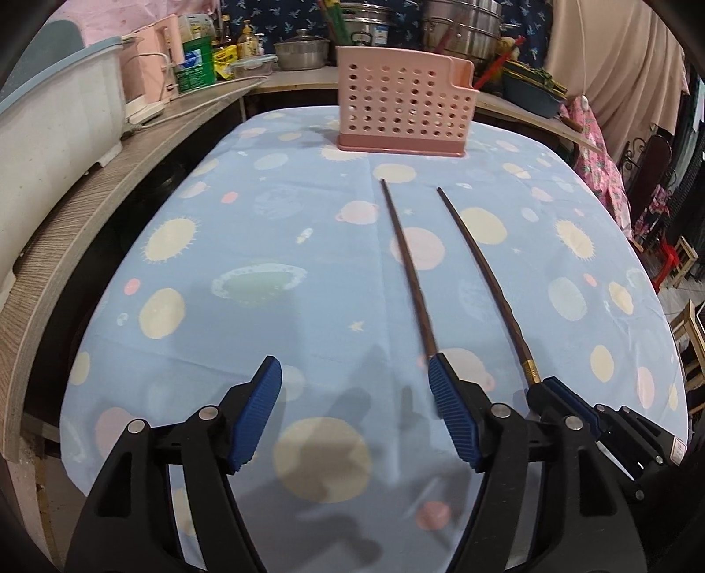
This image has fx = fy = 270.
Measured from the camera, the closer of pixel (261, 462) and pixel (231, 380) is pixel (261, 462).
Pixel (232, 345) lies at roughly 16.5 cm from the camera.
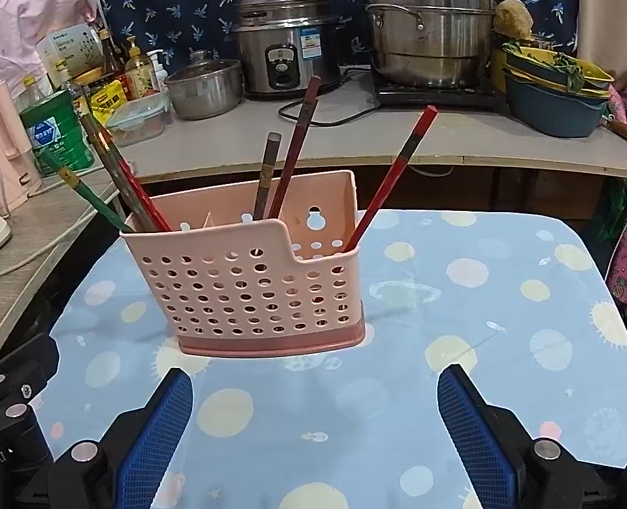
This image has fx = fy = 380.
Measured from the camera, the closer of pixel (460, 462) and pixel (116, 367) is pixel (460, 462).
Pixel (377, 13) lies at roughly 63.7 cm from the camera.
